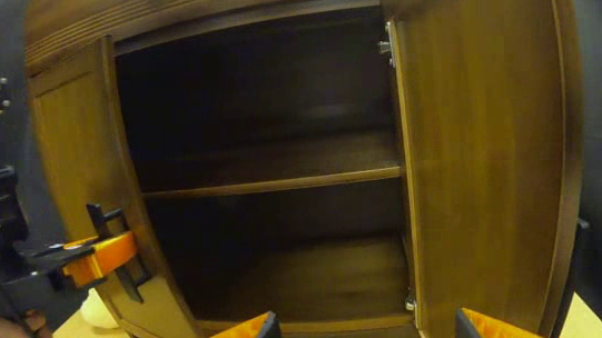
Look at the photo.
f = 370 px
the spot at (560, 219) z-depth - 10.7 cm
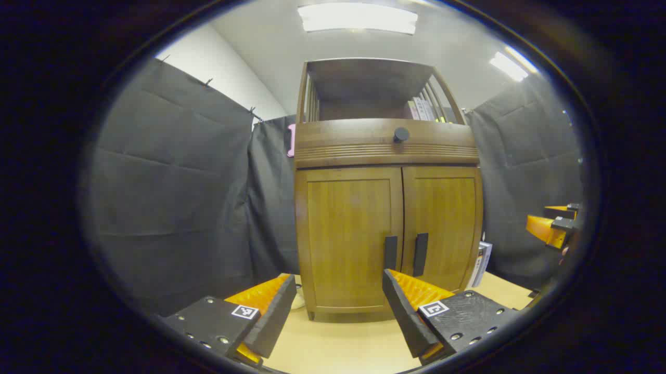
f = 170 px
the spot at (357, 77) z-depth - 71.0 cm
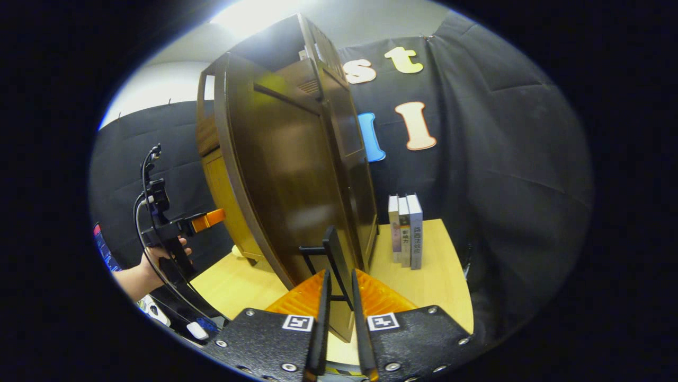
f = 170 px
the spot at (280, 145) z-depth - 14.7 cm
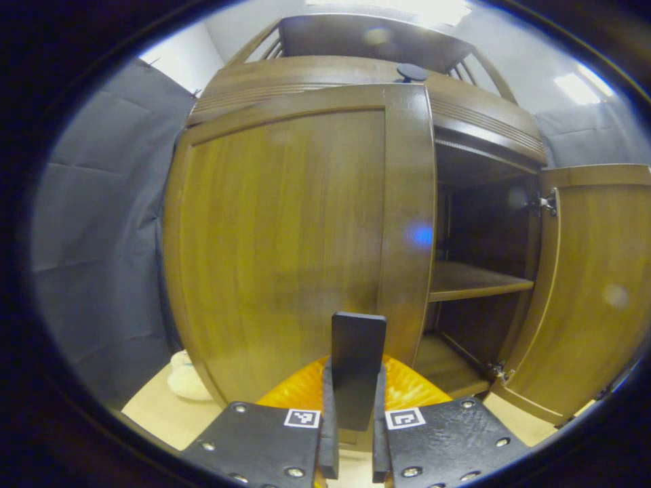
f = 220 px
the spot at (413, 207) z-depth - 14.1 cm
